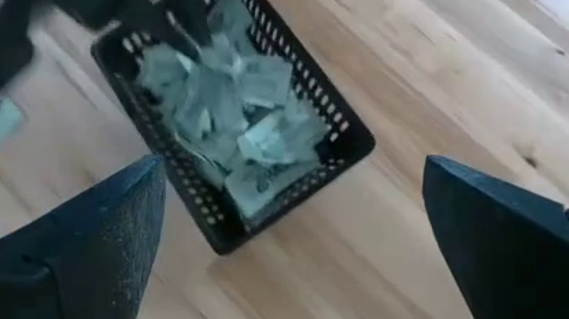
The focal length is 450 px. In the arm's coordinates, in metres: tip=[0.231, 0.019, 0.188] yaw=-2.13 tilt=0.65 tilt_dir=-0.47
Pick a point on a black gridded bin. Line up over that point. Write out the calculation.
Black gridded bin: pixel (347, 144)
Where the gripper would land: (295, 202)
Error right in the image ~ 0.033 m
Error up in the image ~ 0.037 m
Image right, in the arm's axes = (cos(yaw), sin(yaw)) = (cos(-2.13), sin(-2.13)) = (-0.531, -0.848)
Image up, in the arm's axes = (-sin(yaw), cos(yaw)) = (0.848, -0.531)
Move = error right * image right + error up * image up = 0.033 * (-0.531, -0.848) + 0.037 * (0.848, -0.531) = (0.014, -0.048) m
Target = tip + move = (0.231, 0.019) + (0.014, -0.048) = (0.245, -0.029) m
Length of the move = sqrt(0.014**2 + (-0.048)**2) = 0.050 m
Lined up to begin with (within 0.02 m)? 0.050 >= 0.02, so no
